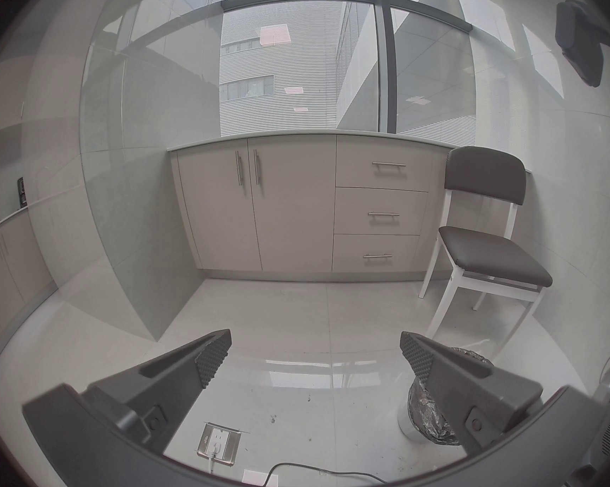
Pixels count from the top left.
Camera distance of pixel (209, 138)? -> 105 centimetres
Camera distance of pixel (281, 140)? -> 70 centimetres
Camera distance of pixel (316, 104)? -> 104 centimetres
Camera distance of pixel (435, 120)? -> 97 centimetres
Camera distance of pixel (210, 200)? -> 82 centimetres
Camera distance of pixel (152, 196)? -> 65 centimetres
